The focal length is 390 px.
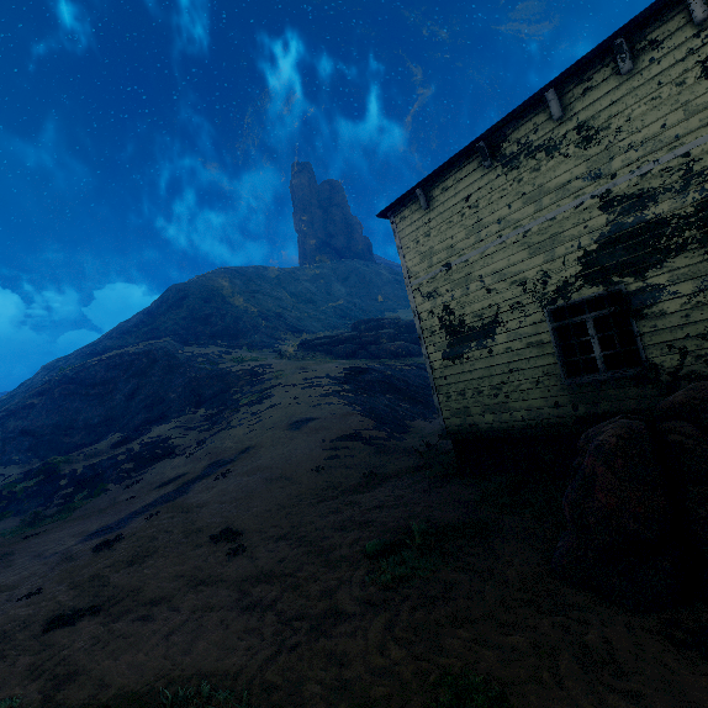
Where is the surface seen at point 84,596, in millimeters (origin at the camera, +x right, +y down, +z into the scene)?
(-4925, 4438, 7111)

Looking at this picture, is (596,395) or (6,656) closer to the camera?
(6,656)

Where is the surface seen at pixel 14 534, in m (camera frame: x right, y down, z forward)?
(-13.21, 7.05, 15.15)

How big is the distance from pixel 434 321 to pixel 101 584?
9055mm

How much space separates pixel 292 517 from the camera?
9.40 m

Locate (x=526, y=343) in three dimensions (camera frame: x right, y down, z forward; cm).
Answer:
(356, -21, 820)

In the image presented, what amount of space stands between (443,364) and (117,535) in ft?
32.6

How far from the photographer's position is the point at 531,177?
774 centimetres

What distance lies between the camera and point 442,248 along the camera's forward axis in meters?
9.55

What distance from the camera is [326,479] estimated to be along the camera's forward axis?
40.0 feet

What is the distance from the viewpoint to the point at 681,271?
615 cm

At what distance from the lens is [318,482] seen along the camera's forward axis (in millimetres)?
11898

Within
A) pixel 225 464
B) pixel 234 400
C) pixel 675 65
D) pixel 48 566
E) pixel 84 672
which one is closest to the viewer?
pixel 84 672

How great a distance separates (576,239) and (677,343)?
239cm

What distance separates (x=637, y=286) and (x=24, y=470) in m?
30.1

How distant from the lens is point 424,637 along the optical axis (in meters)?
4.06

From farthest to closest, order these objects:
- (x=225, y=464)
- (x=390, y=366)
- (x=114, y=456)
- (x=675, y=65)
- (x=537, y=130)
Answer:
(x=390, y=366), (x=114, y=456), (x=225, y=464), (x=537, y=130), (x=675, y=65)

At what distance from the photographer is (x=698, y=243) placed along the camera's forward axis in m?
5.95

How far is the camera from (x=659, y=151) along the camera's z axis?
6.20m

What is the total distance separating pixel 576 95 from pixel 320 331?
4326cm

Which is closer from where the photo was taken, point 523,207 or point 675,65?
point 675,65

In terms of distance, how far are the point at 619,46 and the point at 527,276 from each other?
377cm
